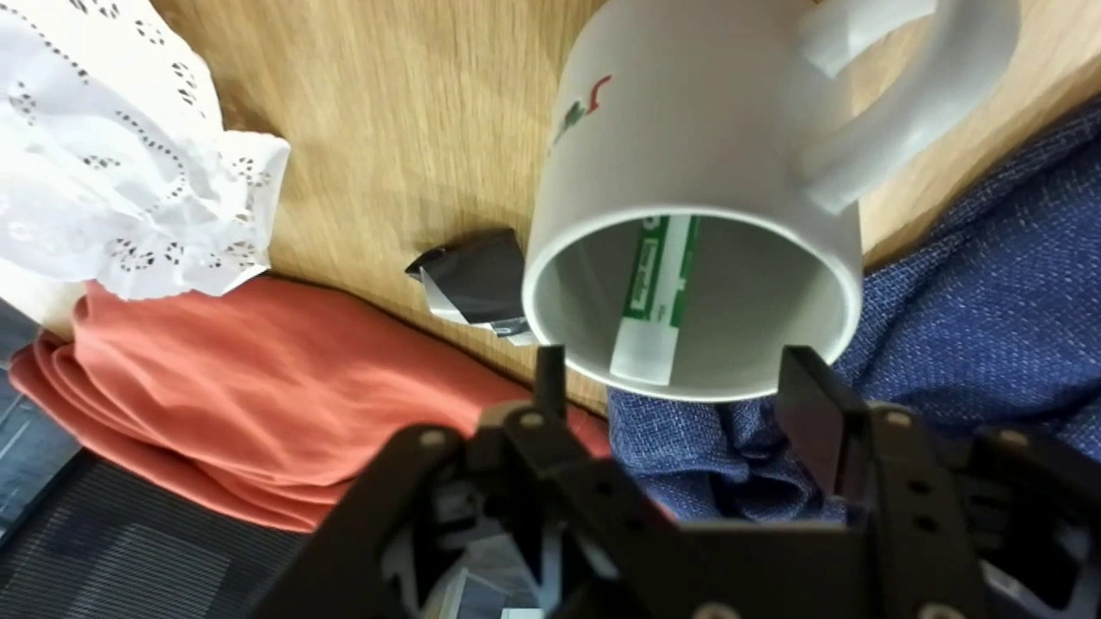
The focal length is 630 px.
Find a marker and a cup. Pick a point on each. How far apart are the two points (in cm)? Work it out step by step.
Marker: pixel (659, 300), depth: about 18.9 cm
Cup: pixel (687, 146), depth: about 14.5 cm
Offset in the image plane: about 3.5 cm
Depth offset = 18.9 - 14.5 = 4.4 cm
Total distance = sqrt(offset in the image plane^2 + depth offset^2) = sqrt(3.5^2 + 4.4^2) = 5.6 cm
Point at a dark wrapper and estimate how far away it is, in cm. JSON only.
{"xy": [473, 280], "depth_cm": 29.4}
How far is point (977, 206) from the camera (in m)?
0.247
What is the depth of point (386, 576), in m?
0.087
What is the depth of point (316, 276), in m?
0.368
